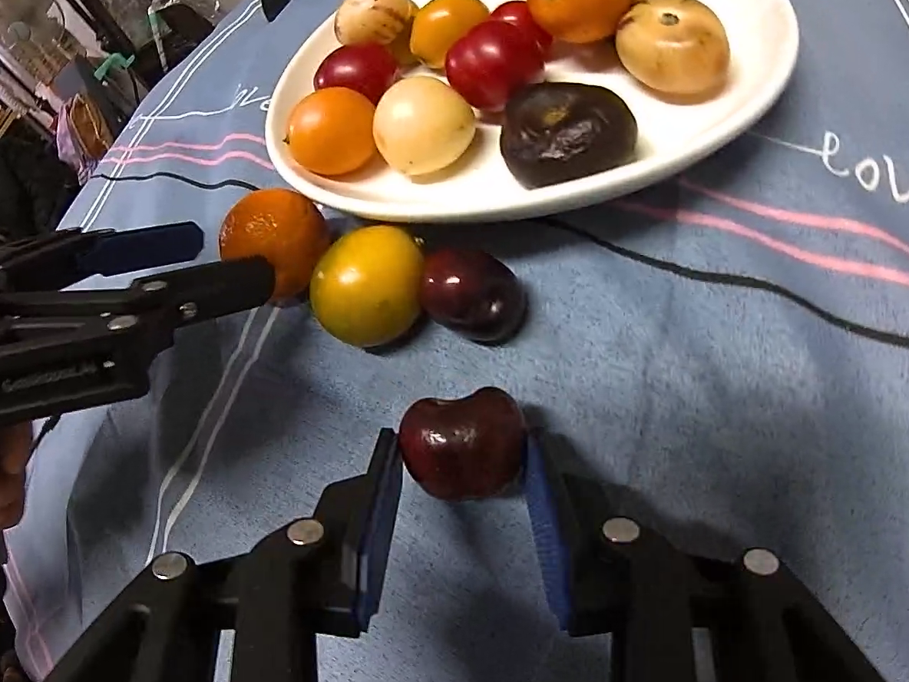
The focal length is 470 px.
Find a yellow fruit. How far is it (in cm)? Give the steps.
Position in the image: (366, 280)
Edges: (362, 346), (369, 227)
Apparent size = √((369 − 362)² + (346 − 227)²) = 119 px
Real size ≈ 3.8 cm
Depth = focal length × real size / apparent size = 470 × 3.8 / 119 = 15.0 cm
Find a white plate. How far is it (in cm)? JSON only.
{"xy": [755, 48], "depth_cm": 13.8}
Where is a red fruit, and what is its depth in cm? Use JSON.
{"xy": [464, 446], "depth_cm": 10.8}
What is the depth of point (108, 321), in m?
0.09
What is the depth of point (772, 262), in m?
0.12
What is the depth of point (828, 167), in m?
0.13
